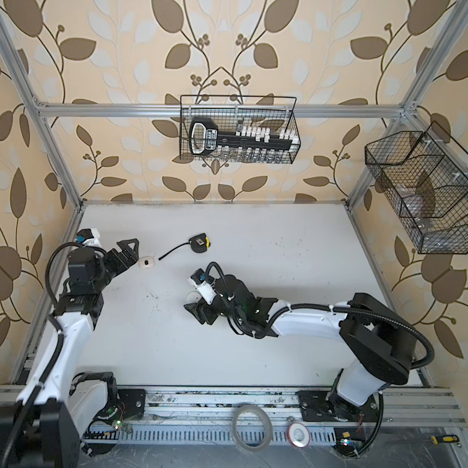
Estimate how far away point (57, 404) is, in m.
0.417
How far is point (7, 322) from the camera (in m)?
0.828
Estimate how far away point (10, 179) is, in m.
0.842
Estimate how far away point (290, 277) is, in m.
1.006
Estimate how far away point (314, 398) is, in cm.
75.9
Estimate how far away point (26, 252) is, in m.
0.917
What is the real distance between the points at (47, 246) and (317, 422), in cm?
98.0
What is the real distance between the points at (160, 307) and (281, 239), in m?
0.520
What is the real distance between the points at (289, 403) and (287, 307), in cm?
35.2
